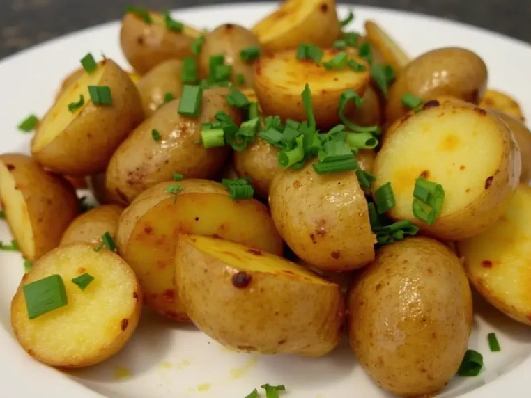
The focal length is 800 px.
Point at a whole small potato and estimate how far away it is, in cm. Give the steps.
Location: (439, 78)
Edges: (388, 94), (485, 65)
Apparent size = √((485 - 388)² + (94 - 65)²) = 101 px
Physical size ≈ 3.5 cm
Distance = focal length · physical size / apparent size = 800 · 3.5 / 101 = 27.7 cm
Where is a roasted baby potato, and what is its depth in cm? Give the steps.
Location: (256, 299)
Edges: (175, 265), (340, 335)
Apparent size = √((340 - 175)² + (335 - 265)²) = 179 px
Physical size ≈ 4.8 cm
Distance = focal length · physical size / apparent size = 800 · 4.8 / 179 = 21.5 cm
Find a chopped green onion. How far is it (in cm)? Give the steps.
Location: (44, 296)
Edges: (26, 307), (63, 283)
Apparent size = √((63 - 26)² + (307 - 283)²) = 44 px
Physical size ≈ 1.2 cm
Distance = focal length · physical size / apparent size = 800 · 1.2 / 44 = 21.8 cm
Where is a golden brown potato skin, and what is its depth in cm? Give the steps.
Location: (170, 148)
Edges: (106, 186), (234, 107)
Apparent size = √((234 - 106)² + (186 - 107)²) = 150 px
Physical size ≈ 4.7 cm
Distance = focal length · physical size / apparent size = 800 · 4.7 / 150 = 25.1 cm
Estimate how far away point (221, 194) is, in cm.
23.7
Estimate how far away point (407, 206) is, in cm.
23.5
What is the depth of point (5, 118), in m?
0.322
